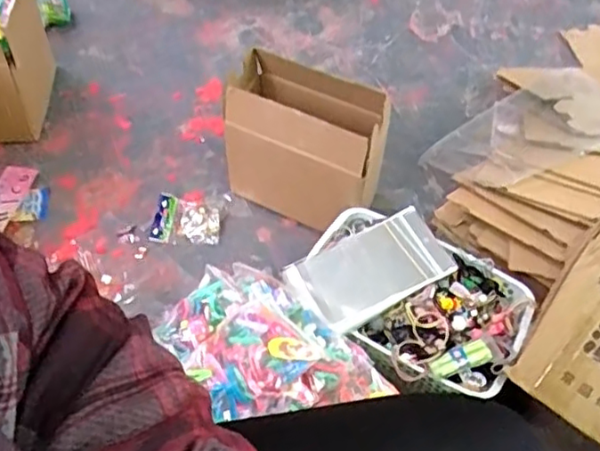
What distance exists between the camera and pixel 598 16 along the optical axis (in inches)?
57.04

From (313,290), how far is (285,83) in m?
0.363

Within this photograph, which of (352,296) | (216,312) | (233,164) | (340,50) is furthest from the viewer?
(340,50)

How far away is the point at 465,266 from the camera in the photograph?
848 millimetres

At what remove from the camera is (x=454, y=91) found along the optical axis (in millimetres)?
1212

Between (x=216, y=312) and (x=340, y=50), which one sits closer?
(x=216, y=312)

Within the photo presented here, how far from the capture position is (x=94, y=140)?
113.5cm

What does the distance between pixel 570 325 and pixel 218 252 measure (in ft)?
1.682

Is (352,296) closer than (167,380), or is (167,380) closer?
(167,380)

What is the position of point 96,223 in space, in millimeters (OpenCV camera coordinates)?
(-329, -4, 1008)

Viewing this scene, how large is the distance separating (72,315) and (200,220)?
0.725 metres

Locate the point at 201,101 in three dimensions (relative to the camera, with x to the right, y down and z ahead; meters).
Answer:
(-0.185, -0.234, 1.174)

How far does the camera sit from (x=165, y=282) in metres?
0.951

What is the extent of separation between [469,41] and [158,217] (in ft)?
2.578

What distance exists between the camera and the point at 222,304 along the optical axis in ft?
2.253

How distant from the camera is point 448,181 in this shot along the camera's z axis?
105.2cm

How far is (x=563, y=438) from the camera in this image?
2.615 feet

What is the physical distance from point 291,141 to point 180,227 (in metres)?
0.245

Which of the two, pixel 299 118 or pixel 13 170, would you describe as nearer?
pixel 299 118

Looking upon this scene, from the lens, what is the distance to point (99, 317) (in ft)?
0.909

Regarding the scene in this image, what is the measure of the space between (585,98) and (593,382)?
1.888 feet

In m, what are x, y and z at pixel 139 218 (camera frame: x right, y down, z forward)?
(-0.263, -0.011, 1.020)

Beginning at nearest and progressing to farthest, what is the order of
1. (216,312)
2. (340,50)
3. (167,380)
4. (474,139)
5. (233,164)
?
1. (167,380)
2. (216,312)
3. (233,164)
4. (474,139)
5. (340,50)
